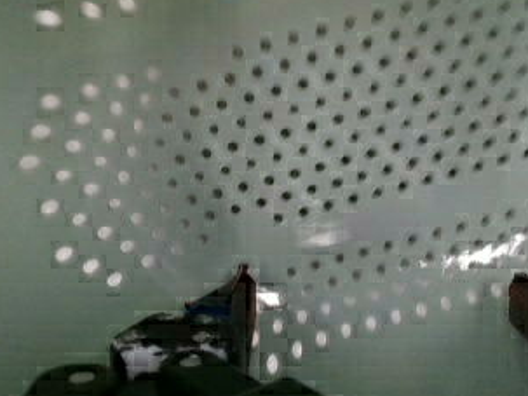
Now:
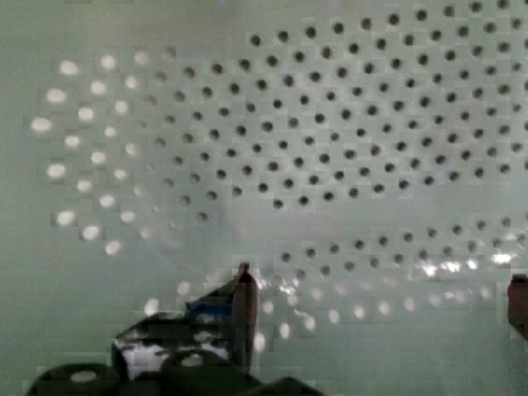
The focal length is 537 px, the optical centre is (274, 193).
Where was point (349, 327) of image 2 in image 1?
out of view
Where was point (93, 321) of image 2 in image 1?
out of view
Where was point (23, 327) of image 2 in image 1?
out of view
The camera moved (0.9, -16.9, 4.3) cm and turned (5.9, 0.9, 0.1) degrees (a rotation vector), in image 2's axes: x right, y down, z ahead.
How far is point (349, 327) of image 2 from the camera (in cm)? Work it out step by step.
In image 1: out of view, so can't triangulate
Depth by eye ~ 18.3 cm
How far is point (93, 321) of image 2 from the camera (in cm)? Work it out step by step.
In image 1: out of view, so can't triangulate
Depth by eye ~ 17.8 cm
